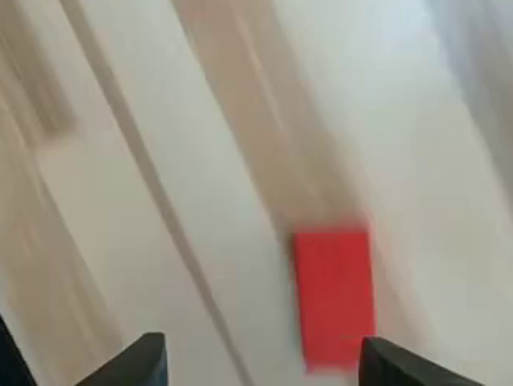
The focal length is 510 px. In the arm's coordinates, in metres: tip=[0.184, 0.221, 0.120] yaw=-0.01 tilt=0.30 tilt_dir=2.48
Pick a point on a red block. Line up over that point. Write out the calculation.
Red block: at (330, 249)
Going straight down, the gripper lands at: (309, 264)
Offset right in the picture ≈ 0.009 m
Offset up in the picture ≈ 0.006 m
Picture right, in the arm's axes = (cos(yaw), sin(yaw)) = (cos(-0.01), sin(-0.01)) = (1.000, -0.010)
Picture up, in the arm's axes = (-sin(yaw), cos(yaw)) = (0.010, 1.000)
Move = offset right × picture right + offset up × picture up = 0.009 × (1.000, -0.010) + 0.006 × (0.010, 1.000) = (0.009, 0.006) m
Goal = tip + move = (0.184, 0.221) + (0.009, 0.006) = (0.193, 0.227) m
Length of the move = √(0.009² + 0.006²) = 0.011 m
Lined up already (within 0.02 m)? 0.011 < 0.02, so yes
